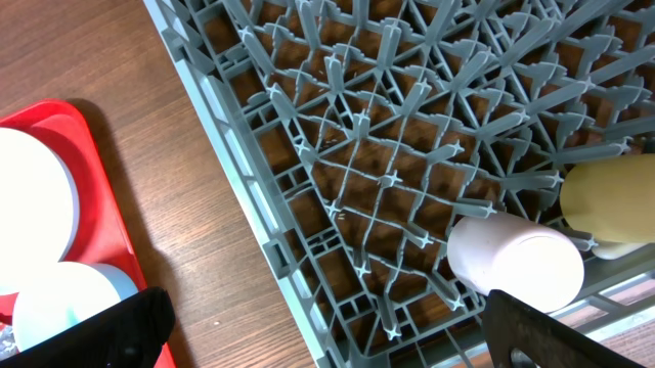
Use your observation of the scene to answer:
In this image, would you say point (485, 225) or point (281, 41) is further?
point (281, 41)

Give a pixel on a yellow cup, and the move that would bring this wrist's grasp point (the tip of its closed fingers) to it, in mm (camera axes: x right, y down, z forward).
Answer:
(609, 199), offset (215, -22, 153)

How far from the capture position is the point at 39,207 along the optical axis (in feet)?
1.233

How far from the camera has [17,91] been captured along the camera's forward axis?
0.388 metres

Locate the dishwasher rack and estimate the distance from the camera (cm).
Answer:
[338, 185], 33.6 cm

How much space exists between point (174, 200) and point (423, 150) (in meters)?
0.271

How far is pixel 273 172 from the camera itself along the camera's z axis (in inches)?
13.63

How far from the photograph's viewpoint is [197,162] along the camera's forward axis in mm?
364

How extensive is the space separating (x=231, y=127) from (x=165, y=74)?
150 mm

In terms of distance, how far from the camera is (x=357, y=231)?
334 millimetres

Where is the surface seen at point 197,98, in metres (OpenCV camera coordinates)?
(-0.099, -0.066, 0.257)

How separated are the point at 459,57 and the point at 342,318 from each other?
0.921ft

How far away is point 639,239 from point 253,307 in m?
0.339

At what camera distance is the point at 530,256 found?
21.4cm

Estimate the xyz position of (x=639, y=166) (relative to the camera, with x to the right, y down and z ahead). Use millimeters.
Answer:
(222, -12, 232)

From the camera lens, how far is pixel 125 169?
1.221 ft

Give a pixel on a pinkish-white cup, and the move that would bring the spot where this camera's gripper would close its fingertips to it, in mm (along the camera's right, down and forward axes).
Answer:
(516, 261), offset (125, 16, 120)

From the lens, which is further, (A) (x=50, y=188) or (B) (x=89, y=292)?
(A) (x=50, y=188)

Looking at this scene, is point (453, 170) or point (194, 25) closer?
point (453, 170)

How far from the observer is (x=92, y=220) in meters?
0.373
